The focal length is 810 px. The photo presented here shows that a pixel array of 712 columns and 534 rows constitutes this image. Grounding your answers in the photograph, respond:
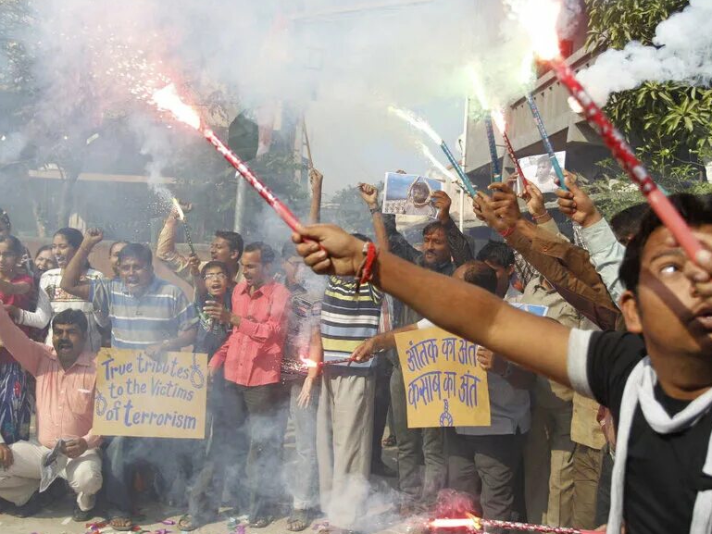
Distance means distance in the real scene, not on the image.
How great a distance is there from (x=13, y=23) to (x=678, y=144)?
827cm

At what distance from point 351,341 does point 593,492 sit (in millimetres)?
1929

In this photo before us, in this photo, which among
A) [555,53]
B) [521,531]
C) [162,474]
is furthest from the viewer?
[162,474]

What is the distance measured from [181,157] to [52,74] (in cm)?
318

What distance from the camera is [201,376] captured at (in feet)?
18.9

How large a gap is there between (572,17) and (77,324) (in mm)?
6554

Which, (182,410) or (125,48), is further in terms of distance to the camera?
(125,48)

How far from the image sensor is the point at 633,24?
5148 mm

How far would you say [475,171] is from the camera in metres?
15.1

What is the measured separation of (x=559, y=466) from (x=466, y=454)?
23.2 inches

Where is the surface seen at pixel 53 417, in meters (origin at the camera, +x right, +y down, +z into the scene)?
(-2.16, 1.08, 5.70)

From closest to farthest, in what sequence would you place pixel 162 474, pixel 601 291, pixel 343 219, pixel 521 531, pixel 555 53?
pixel 555 53, pixel 601 291, pixel 521 531, pixel 162 474, pixel 343 219

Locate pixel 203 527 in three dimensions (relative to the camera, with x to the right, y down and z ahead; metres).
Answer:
(-1.06, 1.81, 5.55)

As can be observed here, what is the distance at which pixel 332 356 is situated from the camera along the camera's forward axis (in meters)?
5.75

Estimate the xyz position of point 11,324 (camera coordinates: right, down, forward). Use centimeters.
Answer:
(-251, 42, 583)

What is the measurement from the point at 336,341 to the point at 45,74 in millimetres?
6753

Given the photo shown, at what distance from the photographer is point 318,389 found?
592 cm

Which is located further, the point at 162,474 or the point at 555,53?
the point at 162,474

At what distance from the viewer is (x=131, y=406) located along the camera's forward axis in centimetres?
565

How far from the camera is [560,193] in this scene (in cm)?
344

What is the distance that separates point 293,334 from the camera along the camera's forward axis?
6.06 m

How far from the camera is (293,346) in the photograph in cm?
601
